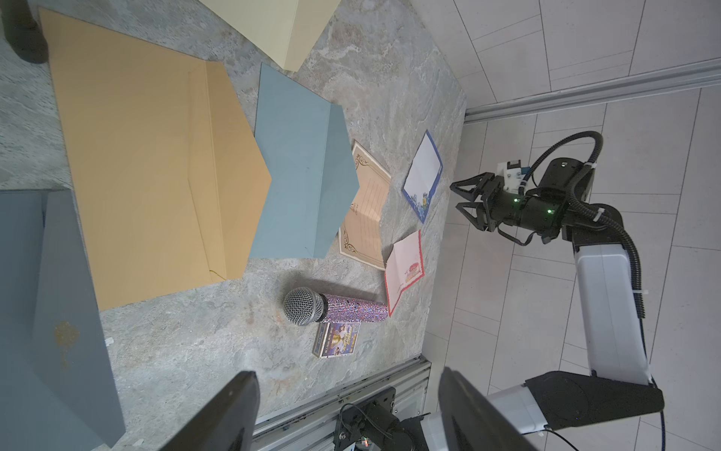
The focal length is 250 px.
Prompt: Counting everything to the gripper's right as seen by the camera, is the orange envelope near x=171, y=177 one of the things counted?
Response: no

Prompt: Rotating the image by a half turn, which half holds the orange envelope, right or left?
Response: right

